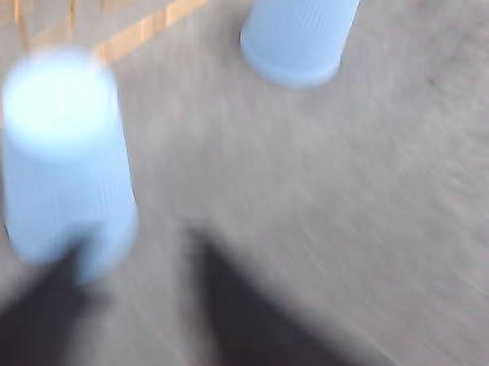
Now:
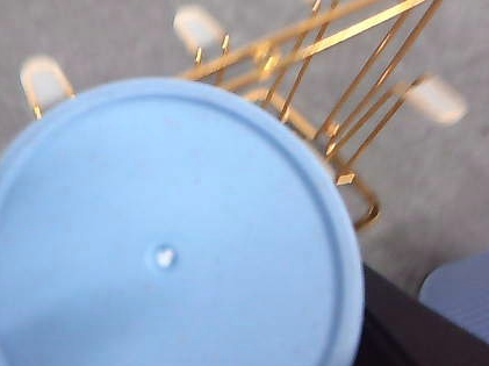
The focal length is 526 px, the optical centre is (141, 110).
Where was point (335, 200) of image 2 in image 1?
moved
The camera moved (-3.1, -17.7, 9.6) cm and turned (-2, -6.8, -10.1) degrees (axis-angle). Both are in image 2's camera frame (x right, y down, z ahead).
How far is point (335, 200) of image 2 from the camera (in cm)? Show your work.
Match in image 1: it moved, so can't triangulate
Depth ≈ 8.2 cm
